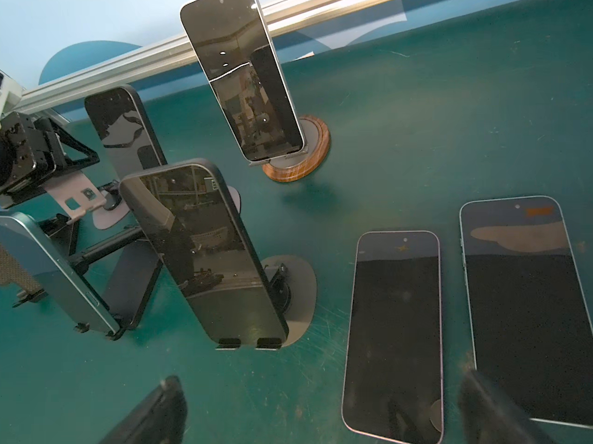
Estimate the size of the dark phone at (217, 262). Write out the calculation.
Actual size ~ 15.0 cm
Edges: (160, 167), (269, 347)
Apparent size = sqrt((269 - 160)**2 + (347 - 167)**2) = 210 px
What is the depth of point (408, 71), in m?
0.379
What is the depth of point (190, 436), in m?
0.270
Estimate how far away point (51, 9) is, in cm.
49.4
